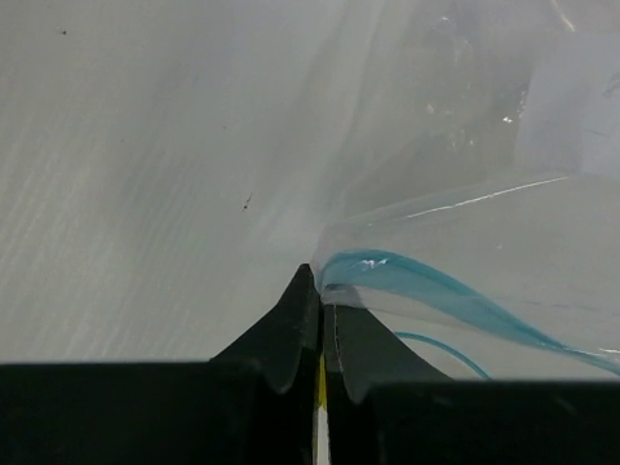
Between the surface at (0, 337) and the surface at (588, 113), the one lying at greater depth is the surface at (588, 113).
The nearer to the camera, of the surface at (266, 63) and the surface at (430, 181), is the surface at (266, 63).
The distance from the camera to the surface at (503, 176) is 24.0 cm.
Measured point to point, the surface at (49, 84) and the surface at (531, 354) are 25.8 cm apart.
Weighing the surface at (49, 84) against the surface at (531, 354) for camera distance, the nearer is the surface at (49, 84).
